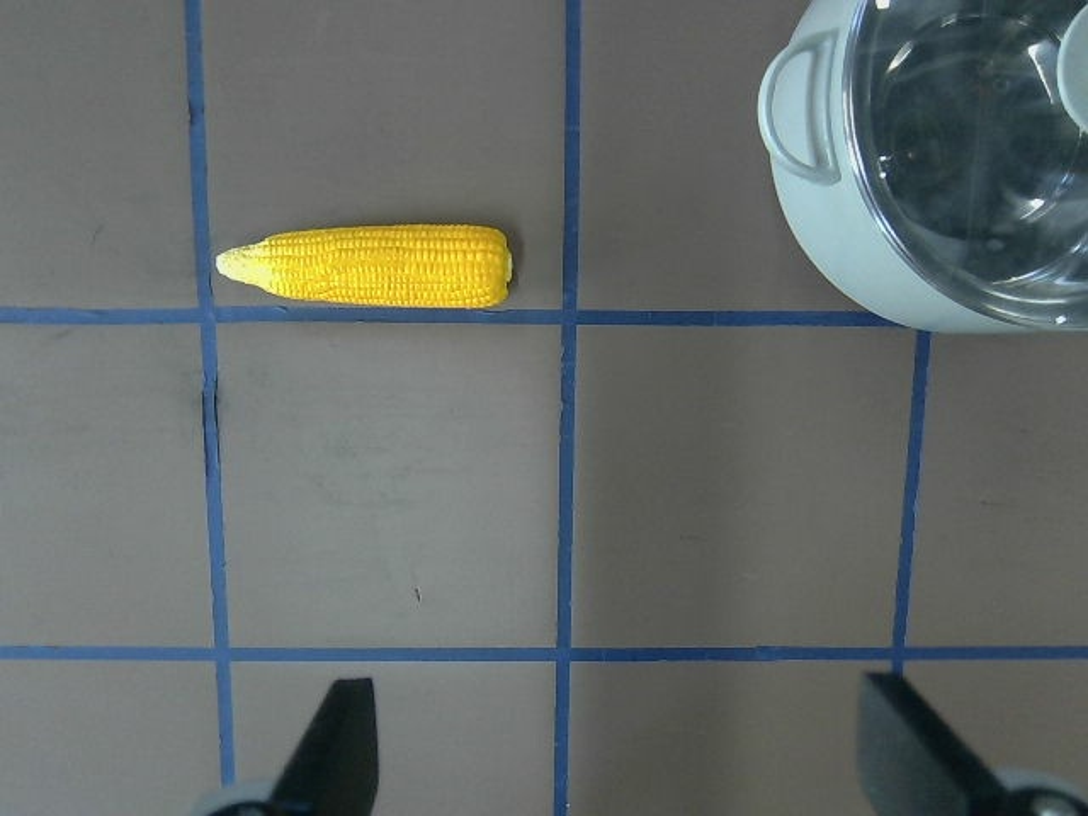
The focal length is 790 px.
Q1. Is the corn less than 20 millimeters in width?
A1. no

Q2. Taking the corn as the fixed target, in which direction, right or left, must the lid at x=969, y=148 travel within the frame?
A2. left

Q3. Which horizontal direction should the pot at x=923, y=123 be moved so that it is in the centre of the image, not off to one side?
A3. left

Q4. In the image, does the pot at x=923, y=123 appear up or down from the corn?
A4. up

